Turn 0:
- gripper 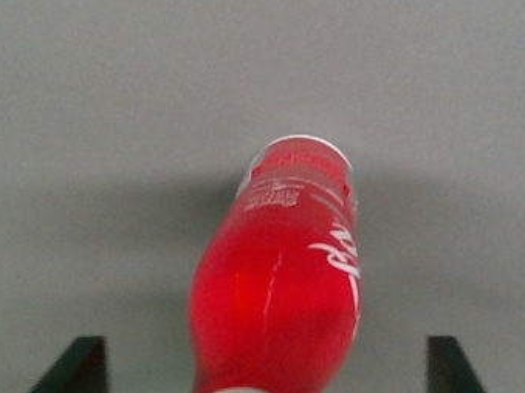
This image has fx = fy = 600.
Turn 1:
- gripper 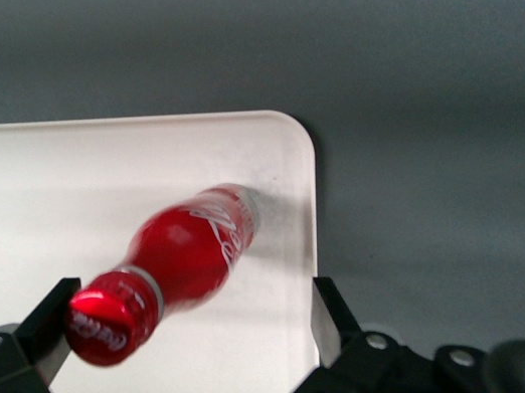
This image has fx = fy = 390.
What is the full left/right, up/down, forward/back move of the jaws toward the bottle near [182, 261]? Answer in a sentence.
It needs 0.4cm to the left, 1.0cm up and 0.0cm forward.

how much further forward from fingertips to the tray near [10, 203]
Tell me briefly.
19.2cm ahead.

